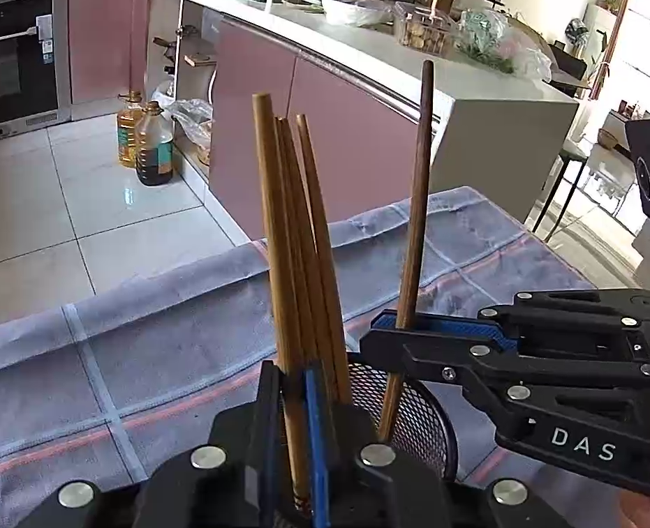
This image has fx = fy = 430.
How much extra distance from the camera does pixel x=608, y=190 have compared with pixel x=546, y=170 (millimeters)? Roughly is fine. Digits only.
2492
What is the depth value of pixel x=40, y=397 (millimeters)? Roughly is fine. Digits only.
220
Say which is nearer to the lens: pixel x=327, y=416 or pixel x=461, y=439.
pixel x=327, y=416
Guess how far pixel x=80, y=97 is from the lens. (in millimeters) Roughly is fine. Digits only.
1859
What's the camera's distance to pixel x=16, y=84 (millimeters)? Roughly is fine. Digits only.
1571
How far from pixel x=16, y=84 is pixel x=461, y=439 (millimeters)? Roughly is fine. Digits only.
2291
